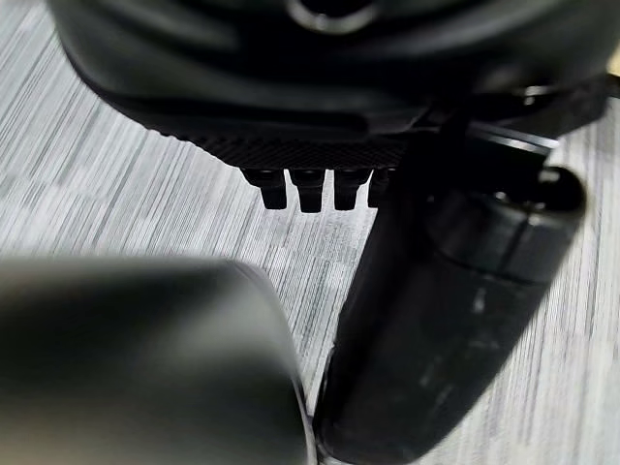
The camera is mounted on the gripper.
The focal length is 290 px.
- In the actual world, the surface at (196, 203) is how far from the surface at (570, 418), in m?
- ~0.89 meters
- Work out how far the surface at (570, 87) is from the surface at (581, 296). In m, please.
- ~0.82 meters
- Taking 0.9 meters as the threshold, is the surface at (570, 418) beyond it from the camera? (yes/no)
- no
- depth from camera for the surface at (192, 393)
In m, please.
- ~0.12 meters
